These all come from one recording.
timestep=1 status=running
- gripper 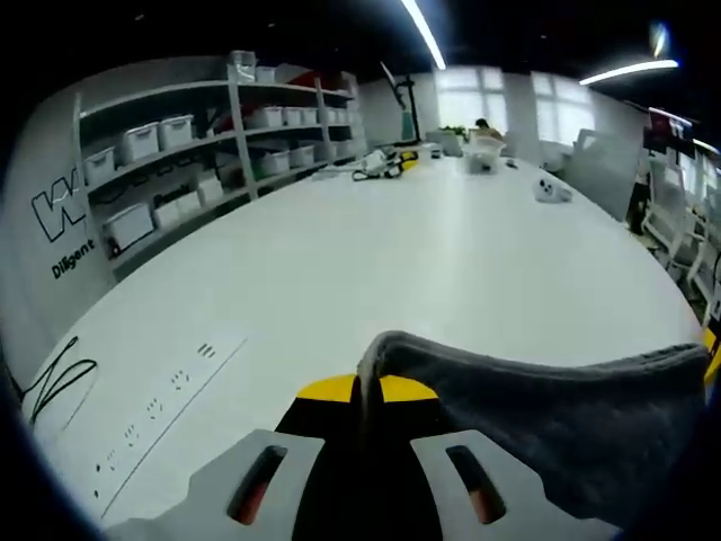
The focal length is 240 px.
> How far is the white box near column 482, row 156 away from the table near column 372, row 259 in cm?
71.3 cm
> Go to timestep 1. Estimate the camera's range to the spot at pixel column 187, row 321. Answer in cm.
23.1 cm
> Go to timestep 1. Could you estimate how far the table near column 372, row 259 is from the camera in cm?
29.7 cm
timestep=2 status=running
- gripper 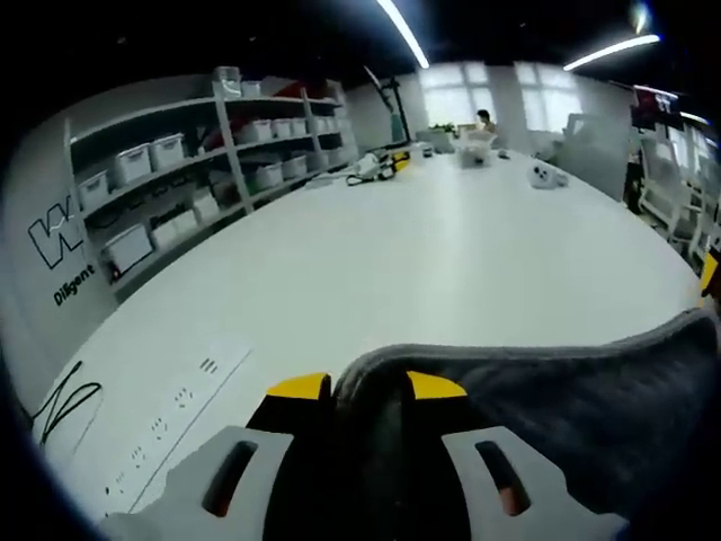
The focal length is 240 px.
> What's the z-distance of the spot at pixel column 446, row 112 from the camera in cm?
425.6 cm
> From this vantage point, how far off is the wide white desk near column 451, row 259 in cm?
25.3 cm
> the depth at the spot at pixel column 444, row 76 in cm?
384.5 cm
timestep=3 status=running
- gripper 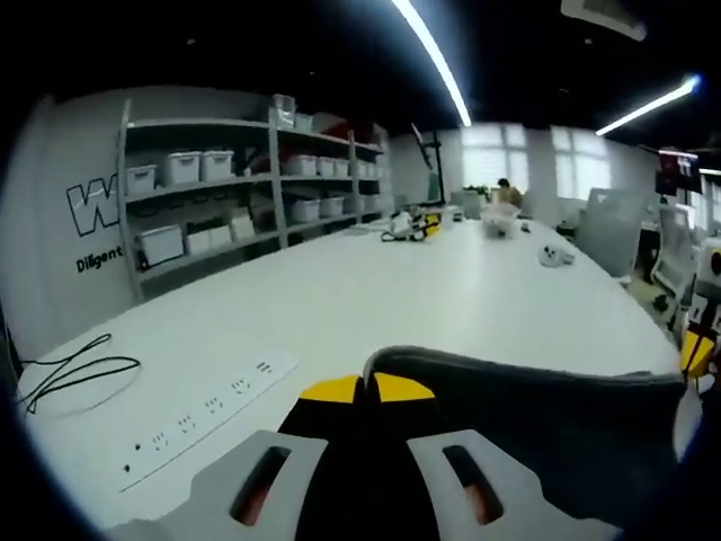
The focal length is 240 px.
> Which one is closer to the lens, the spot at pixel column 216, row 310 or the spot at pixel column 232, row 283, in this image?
The spot at pixel column 216, row 310
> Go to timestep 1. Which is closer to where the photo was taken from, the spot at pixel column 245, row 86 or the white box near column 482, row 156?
The white box near column 482, row 156
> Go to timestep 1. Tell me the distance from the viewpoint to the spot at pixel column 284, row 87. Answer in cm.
205.1 cm
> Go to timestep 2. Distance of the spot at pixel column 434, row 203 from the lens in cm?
44.2 cm
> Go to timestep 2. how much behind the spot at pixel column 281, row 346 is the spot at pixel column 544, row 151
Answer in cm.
345.1 cm
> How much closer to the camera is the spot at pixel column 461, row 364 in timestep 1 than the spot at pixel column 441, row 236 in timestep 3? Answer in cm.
84.7 cm
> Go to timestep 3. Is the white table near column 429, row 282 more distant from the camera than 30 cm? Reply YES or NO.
YES
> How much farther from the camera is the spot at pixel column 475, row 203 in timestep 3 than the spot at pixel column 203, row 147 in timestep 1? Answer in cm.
69.8 cm
